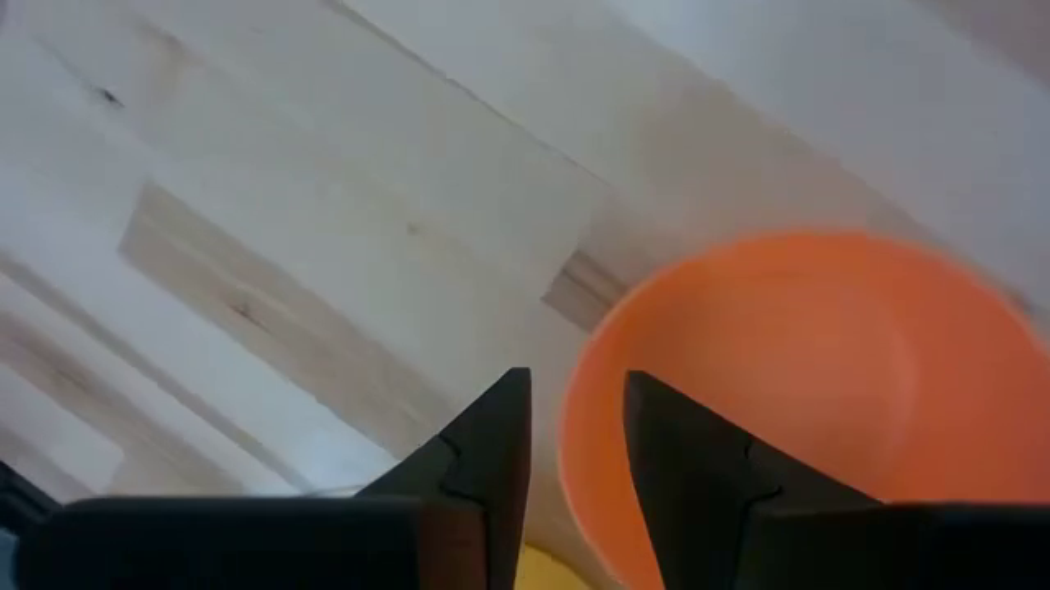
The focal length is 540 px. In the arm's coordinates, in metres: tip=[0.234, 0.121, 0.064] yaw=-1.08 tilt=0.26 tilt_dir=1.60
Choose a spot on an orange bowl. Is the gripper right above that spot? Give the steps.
Orange bowl: pixel (829, 335)
Where the gripper would land: (610, 311)
Offset right in the picture ≈ 0.067 m
Offset up in the picture ≈ -0.005 m
Picture right, in the arm's axes = (cos(yaw), sin(yaw)) = (cos(-1.08), sin(-1.08)) = (0.471, -0.882)
Picture up, in the arm's axes = (-sin(yaw), cos(yaw)) = (0.882, 0.471)
Move = offset right × picture right + offset up × picture up = 0.067 × (0.471, -0.882) + (-0.005) × (0.882, 0.471) = (0.027, -0.061) m
Goal = tip + move = (0.234, 0.121) + (0.027, -0.061) = (0.261, 0.060) m
Length of the move = √(0.027² + (-0.061)²) = 0.067 m
Lined up (within 0.02 m)? 0.067 ≥ 0.02, so no
